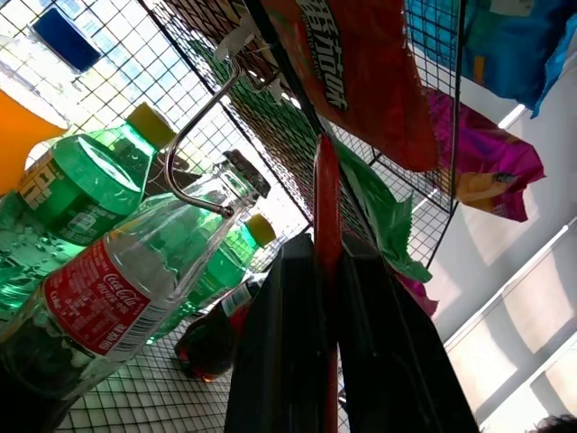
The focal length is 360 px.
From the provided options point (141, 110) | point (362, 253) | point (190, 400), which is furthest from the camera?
point (190, 400)

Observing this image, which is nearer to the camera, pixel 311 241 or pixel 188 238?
pixel 311 241

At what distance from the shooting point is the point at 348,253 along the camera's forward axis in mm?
81

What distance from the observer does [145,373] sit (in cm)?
29.5

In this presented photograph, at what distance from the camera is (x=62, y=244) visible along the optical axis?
0.204 meters

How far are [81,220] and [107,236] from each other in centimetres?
4.1

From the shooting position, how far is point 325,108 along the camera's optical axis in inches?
6.96

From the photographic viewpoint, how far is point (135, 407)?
0.835 feet

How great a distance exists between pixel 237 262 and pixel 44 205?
0.552ft

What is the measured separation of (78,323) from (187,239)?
0.062m

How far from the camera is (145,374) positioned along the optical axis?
29.5cm

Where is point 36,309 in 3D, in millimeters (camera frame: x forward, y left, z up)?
(160, 115, -42)

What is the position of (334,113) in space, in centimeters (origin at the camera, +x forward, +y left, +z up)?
(17.4, -2.2, 5.1)

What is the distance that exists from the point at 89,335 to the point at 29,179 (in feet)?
0.329

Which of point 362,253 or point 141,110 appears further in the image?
point 141,110

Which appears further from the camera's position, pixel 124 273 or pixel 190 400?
pixel 190 400

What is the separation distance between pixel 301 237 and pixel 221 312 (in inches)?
11.58

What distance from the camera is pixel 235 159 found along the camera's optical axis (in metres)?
0.246

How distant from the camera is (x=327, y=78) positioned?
15.7 centimetres

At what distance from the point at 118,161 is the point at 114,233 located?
62 mm

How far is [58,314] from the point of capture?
155 millimetres

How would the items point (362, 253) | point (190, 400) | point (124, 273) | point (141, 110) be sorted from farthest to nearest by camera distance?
1. point (190, 400)
2. point (141, 110)
3. point (124, 273)
4. point (362, 253)

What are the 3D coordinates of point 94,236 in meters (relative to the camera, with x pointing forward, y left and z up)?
(0.211, 0.117, -0.012)
